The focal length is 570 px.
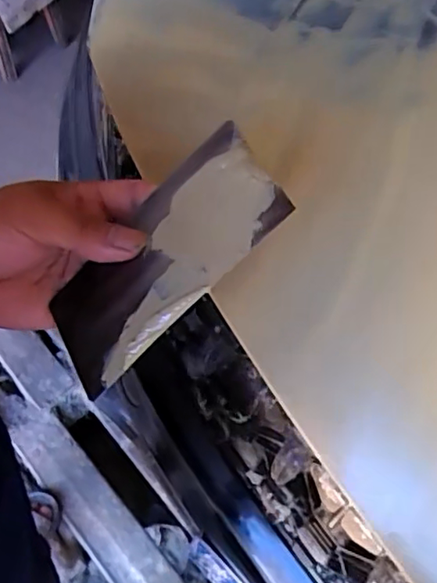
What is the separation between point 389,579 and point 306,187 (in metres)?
0.276

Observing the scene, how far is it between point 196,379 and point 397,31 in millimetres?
345

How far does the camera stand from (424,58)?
401 mm

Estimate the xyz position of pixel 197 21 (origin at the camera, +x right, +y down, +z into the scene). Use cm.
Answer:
(-1.8, -21.7, 44.8)

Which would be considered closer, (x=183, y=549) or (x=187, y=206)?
(x=187, y=206)

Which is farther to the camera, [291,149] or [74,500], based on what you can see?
[74,500]

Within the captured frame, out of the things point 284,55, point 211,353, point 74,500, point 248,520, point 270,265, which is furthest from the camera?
point 74,500

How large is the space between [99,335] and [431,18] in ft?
1.070

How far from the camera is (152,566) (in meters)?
1.163

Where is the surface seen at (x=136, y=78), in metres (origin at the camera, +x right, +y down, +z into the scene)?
(-0.068, -0.175, 0.457)

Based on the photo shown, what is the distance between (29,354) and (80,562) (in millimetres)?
465

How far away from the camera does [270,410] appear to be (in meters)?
0.475

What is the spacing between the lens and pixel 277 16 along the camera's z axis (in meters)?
0.434

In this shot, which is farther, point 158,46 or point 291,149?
point 158,46

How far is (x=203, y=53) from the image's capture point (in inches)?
17.23

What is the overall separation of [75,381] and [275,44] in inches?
40.13

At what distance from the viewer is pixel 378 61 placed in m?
0.407

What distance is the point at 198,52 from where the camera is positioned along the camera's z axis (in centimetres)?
44.0

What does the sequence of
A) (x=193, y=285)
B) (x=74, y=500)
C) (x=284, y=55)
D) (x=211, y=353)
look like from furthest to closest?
(x=74, y=500) → (x=211, y=353) → (x=284, y=55) → (x=193, y=285)

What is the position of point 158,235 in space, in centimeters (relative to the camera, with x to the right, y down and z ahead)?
(-3.1, -2.8, 28.4)

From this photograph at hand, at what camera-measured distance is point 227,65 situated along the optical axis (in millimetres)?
431

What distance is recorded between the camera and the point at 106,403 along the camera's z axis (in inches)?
39.33
